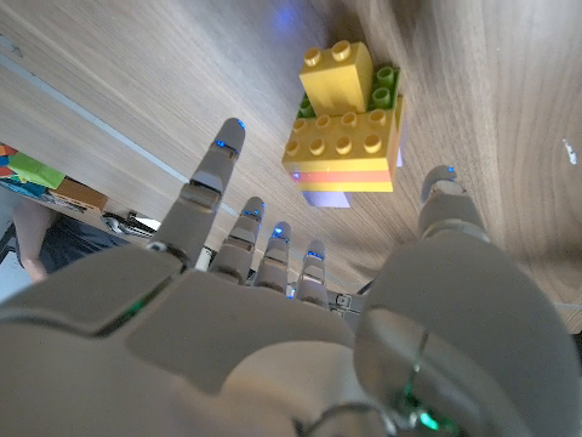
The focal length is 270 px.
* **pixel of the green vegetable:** not visible
